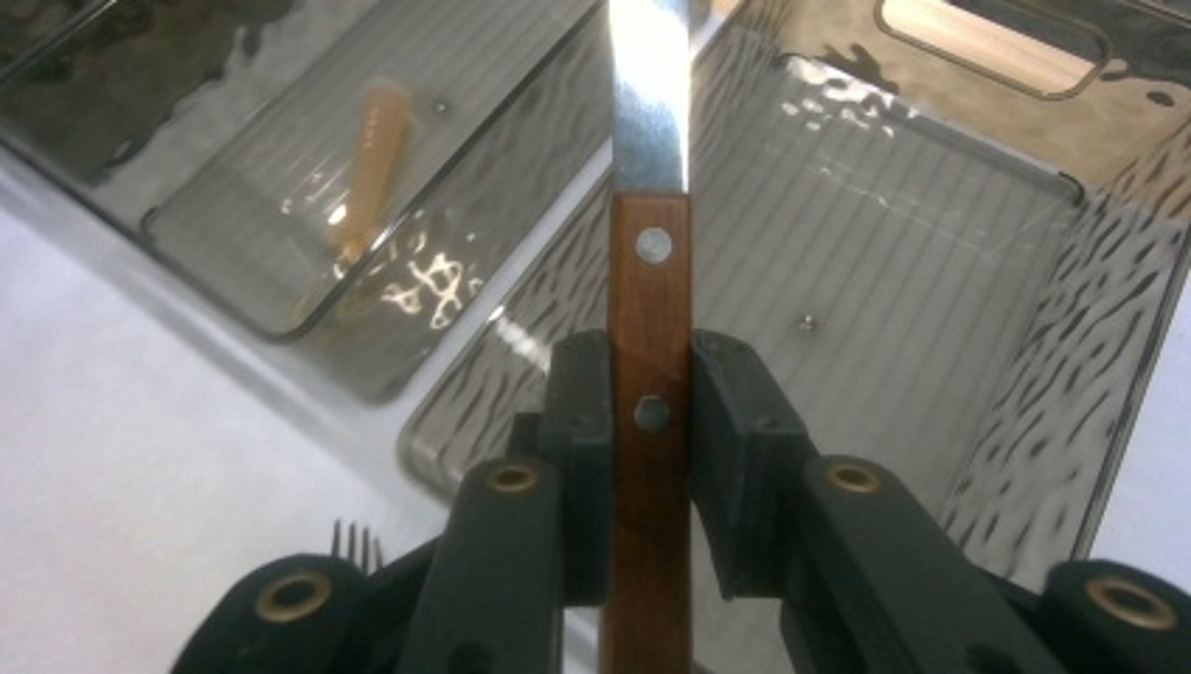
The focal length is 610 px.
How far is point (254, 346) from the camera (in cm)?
25.0
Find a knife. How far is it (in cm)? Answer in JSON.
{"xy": [647, 610], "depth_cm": 8.5}
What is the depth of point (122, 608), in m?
0.215
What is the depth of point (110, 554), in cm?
22.2
